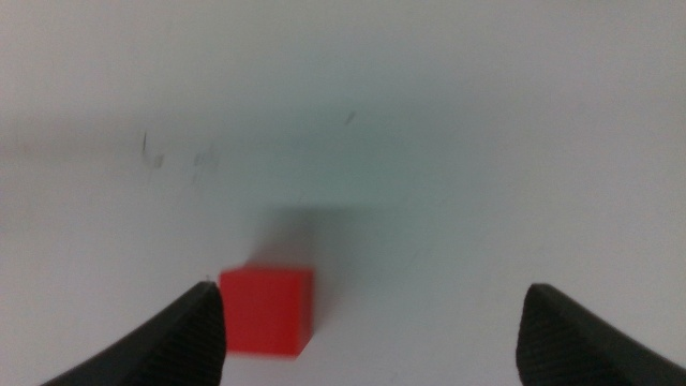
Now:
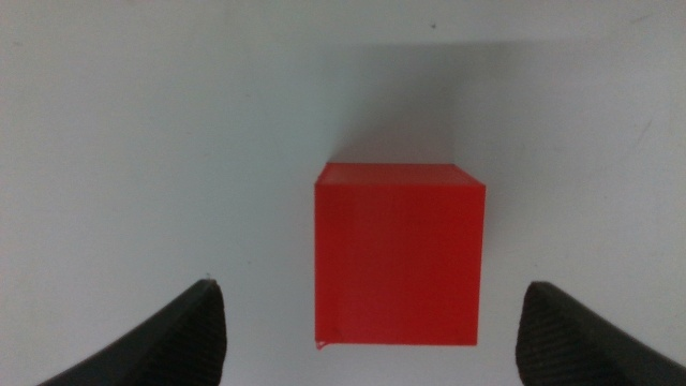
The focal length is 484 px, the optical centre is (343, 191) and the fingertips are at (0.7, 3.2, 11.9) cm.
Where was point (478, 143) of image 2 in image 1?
[325, 259]
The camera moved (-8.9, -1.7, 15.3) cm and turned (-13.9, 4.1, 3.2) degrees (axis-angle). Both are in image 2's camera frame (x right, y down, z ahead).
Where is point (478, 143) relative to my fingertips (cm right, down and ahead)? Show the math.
Match in image 1: (325, 259)
Lens distortion: small
With the camera's turn undone = (325, 259) rotated by (13.9, -4.1, -3.2) degrees = (291, 143)
Disparity in x = 291 - 478 = -187 px
Pixels from centre = 291 - 343 = -52 px
Depth = (focal length * move right - pixels from centre * move ahead) / disparity = (484 * (-8.9) - (-52) * 15.3) / (-187) = (-4307.6 - (-795.6)) / (-187) = -3512 / (-187) = 18.8 cm
Right of the camera = (x - centre x) * depth / focal length = (478 - 343) * 18.8 / 484 = 5.2 cm
Down from the camera = (y - centre y) * depth / focal length = (143 - 191) * 18.8 / 484 = -1.9 cm
Offset = (right, down, depth) - fingertips = (5.2, -1.9, 18.8) - (0.7, 3.2, 11.9) = (4.5, -5.1, 6.9) cm
Between the fingers? no
